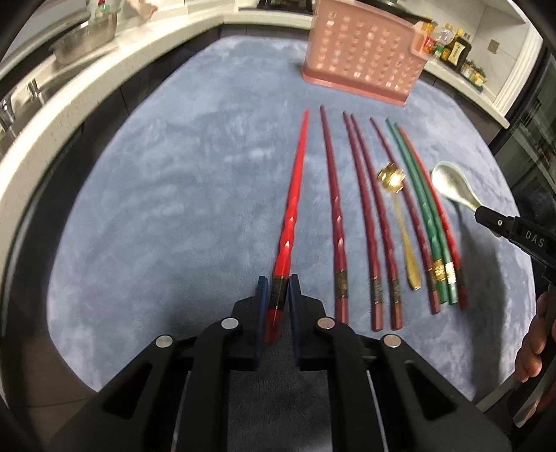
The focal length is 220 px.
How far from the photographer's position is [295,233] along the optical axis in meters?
0.16

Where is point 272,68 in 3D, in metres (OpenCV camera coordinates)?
(-0.009, -0.256, 0.285)

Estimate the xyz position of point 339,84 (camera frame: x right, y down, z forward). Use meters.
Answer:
(0.093, -0.214, 0.267)

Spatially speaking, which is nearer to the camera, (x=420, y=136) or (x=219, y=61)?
(x=420, y=136)

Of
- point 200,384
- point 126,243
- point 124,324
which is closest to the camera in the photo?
point 200,384

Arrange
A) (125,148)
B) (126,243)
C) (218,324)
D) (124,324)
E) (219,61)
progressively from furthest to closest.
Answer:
(219,61) > (125,148) > (126,243) > (124,324) > (218,324)

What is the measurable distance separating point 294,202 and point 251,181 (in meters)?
0.04

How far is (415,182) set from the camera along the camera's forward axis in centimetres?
19.7

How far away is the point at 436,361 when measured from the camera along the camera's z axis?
0.12 metres

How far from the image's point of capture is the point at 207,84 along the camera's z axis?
246 mm

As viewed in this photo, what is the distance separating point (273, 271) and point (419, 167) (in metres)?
0.21

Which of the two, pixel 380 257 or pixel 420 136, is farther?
pixel 420 136

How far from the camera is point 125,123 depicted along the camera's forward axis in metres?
0.20

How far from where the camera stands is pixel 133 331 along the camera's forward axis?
0.374ft

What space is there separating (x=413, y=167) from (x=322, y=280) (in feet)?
0.58

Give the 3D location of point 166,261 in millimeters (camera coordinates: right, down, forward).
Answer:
(-80, 26, 139)

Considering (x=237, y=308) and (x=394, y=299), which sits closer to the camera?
(x=237, y=308)

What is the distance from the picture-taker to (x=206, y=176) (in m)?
0.17

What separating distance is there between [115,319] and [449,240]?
0.991 ft

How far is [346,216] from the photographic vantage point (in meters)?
0.17

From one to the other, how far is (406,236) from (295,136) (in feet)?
0.47

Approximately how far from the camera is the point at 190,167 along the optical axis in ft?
0.58
